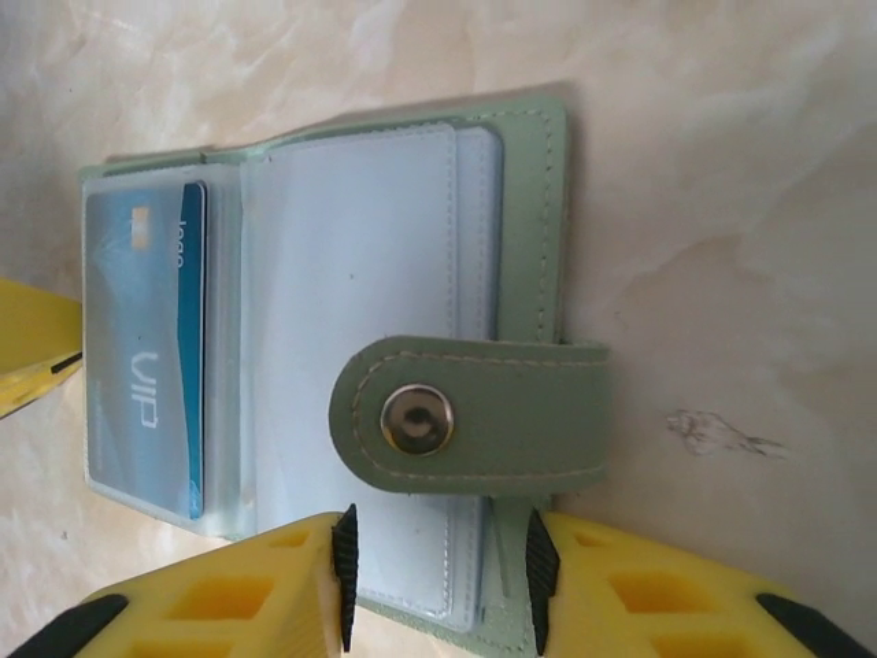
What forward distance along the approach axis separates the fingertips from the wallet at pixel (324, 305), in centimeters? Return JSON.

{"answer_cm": 3.5}

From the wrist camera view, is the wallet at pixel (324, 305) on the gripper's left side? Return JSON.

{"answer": true}

